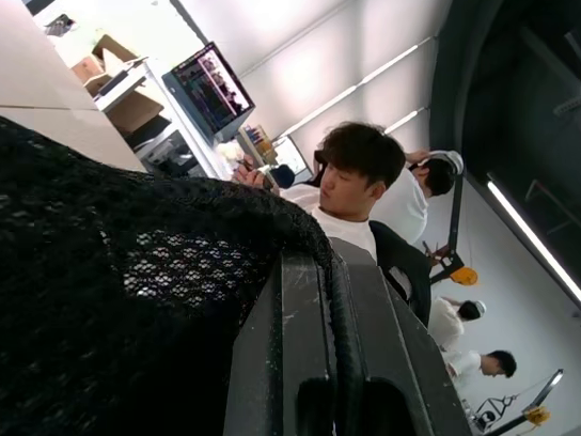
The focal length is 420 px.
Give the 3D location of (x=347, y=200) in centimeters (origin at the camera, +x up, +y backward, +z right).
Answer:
(4.1, -99.2, 13.3)

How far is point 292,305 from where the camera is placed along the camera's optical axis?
69mm

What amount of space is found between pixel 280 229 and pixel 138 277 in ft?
0.112

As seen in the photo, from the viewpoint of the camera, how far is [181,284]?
9.5 cm

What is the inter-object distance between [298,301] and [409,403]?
0.022 m

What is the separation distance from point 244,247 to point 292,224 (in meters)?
0.014

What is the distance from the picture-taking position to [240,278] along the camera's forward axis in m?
0.096

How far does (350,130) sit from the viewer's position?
3.180 feet

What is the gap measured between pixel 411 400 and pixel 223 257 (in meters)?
0.050

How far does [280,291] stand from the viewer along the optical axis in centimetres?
7.3

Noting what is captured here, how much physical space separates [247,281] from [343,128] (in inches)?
36.26

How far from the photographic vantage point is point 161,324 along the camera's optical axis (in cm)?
9.4

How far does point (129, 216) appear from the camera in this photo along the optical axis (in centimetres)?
8.9

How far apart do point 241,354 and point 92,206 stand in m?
0.047

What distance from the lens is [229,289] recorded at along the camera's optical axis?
0.096 meters

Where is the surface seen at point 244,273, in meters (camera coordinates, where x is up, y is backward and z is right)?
(-0.012, -0.095, -0.011)

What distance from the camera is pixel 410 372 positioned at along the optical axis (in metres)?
0.062

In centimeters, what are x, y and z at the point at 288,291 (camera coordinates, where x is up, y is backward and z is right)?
(-1.3, -7.2, 0.0)
